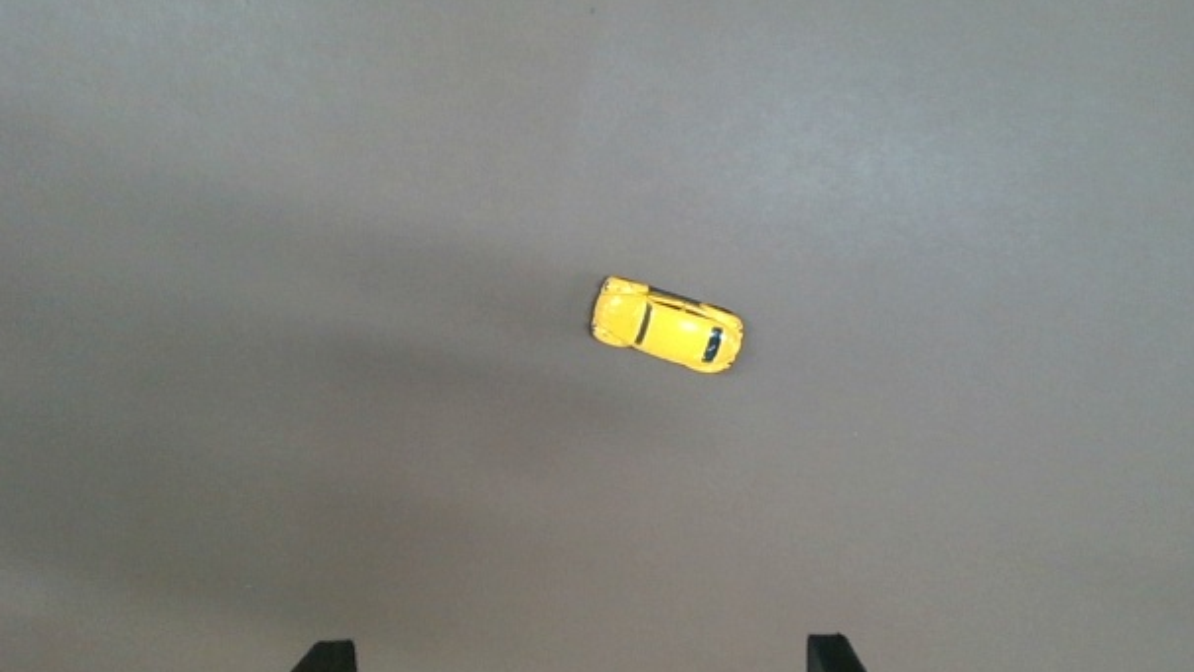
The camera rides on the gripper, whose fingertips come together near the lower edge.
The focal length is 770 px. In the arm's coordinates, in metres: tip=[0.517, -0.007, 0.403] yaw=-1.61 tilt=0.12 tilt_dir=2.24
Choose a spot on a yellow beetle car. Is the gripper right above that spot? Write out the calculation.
Yellow beetle car: at (684, 332)
Where the gripper would land: (663, 353)
Gap right in the image ≈ 0.014 m
Gap up in the image ≈ 0.015 m
Image right, in the arm's axes = (cos(yaw), sin(yaw)) = (cos(-1.61), sin(-1.61)) = (-0.039, -0.999)
Image up, in the arm's axes = (-sin(yaw), cos(yaw)) = (0.999, -0.039)
Move = gap right * image right + gap up * image up = 0.014 * (-0.039, -0.999) + 0.015 * (0.999, -0.039) = (0.014, -0.015) m
Goal = tip + move = (0.517, -0.007) + (0.014, -0.015) = (0.531, -0.022) m
Distance to move = sqrt(0.014^2 + (-0.015)^2) = 0.021 m
Lined up (within 0.02 m)? 0.021 >= 0.02, so no
